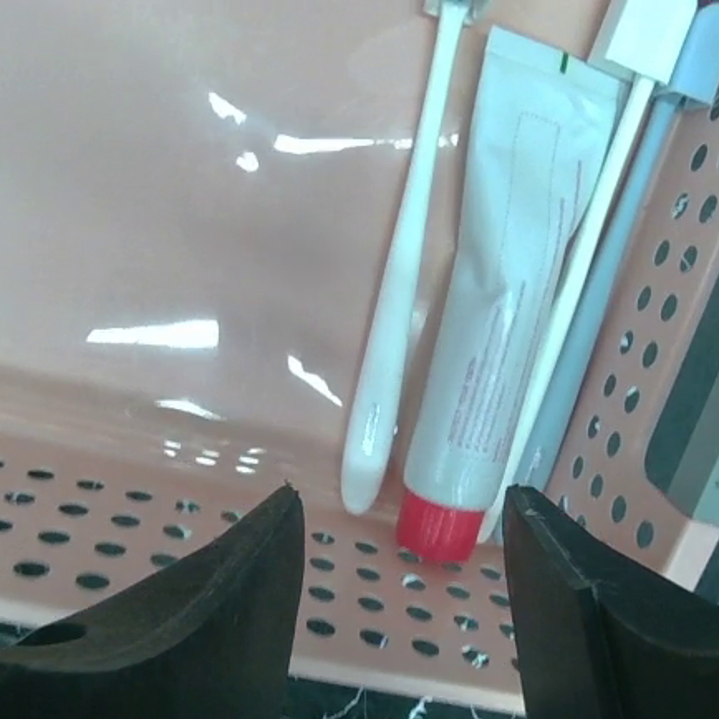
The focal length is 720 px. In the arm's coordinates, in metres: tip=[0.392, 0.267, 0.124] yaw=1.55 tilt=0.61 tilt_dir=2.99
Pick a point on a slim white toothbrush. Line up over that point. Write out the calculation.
Slim white toothbrush: at (385, 355)
Where the gripper would land: (361, 383)
Gap right in the image ≈ 0.008 m
Gap up in the image ≈ 0.010 m
Image right, in the arm's axes = (cos(yaw), sin(yaw)) = (cos(1.55), sin(1.55)) = (0.021, 1.000)
Image up, in the arm's axes = (-sin(yaw), cos(yaw)) = (-1.000, 0.021)
Move = gap right · image right + gap up · image up = 0.008 · (0.021, 1.000) + 0.010 · (-1.000, 0.021) = (-0.010, 0.008) m
Goal = tip + move = (0.392, 0.267) + (-0.010, 0.008) = (0.382, 0.275) m
Distance to move = √((-0.010)² + 0.008²) = 0.013 m
Lined up before moving (within 0.02 m)? 0.013 < 0.02, so yes
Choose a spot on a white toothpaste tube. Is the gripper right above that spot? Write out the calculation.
White toothpaste tube: at (545, 98)
Where the gripper would land: (361, 383)
Gap right in the image ≈ 0.056 m
Gap up in the image ≈ 0.088 m
Image right, in the arm's axes = (cos(yaw), sin(yaw)) = (cos(1.55), sin(1.55)) = (0.021, 1.000)
Image up, in the arm's axes = (-sin(yaw), cos(yaw)) = (-1.000, 0.021)
Move = gap right · image right + gap up · image up = 0.056 · (0.021, 1.000) + 0.088 · (-1.000, 0.021) = (-0.087, 0.058) m
Goal = tip + move = (0.392, 0.267) + (-0.087, 0.058) = (0.305, 0.325) m
Distance to move = √((-0.087)² + 0.058²) = 0.105 m
Lined up (within 0.02 m)? 0.105 ≥ 0.02, so no
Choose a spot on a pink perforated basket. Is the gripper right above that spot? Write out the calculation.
Pink perforated basket: at (58, 191)
Where the gripper would land: (361, 383)
Gap right in the image ≈ -0.089 m
Gap up in the image ≈ 0.062 m
Image right, in the arm's axes = (cos(yaw), sin(yaw)) = (cos(1.55), sin(1.55)) = (0.021, 1.000)
Image up, in the arm's axes = (-sin(yaw), cos(yaw)) = (-1.000, 0.021)
Move = gap right · image right + gap up · image up = -0.089 · (0.021, 1.000) + 0.062 · (-1.000, 0.021) = (-0.064, -0.088) m
Goal = tip + move = (0.392, 0.267) + (-0.064, -0.088) = (0.328, 0.179) m
Distance to move = √((-0.064)² + (-0.088)²) = 0.109 m
Lined up (within 0.02 m)? 0.109 ≥ 0.02, so no
